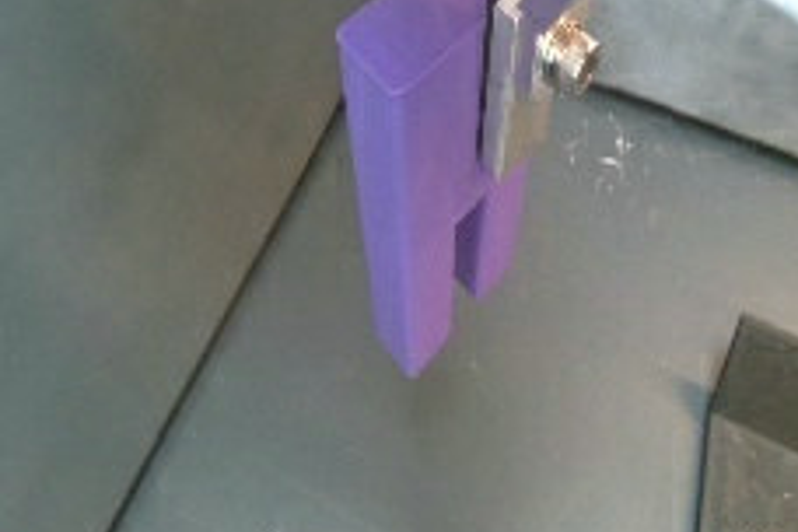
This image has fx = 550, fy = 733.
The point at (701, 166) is 0 mm above the floor.
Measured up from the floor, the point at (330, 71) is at 18 mm.
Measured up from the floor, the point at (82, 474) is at 24 mm.
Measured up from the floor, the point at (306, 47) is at 34 mm.
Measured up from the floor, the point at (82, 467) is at 25 mm.
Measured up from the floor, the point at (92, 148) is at 76 mm.
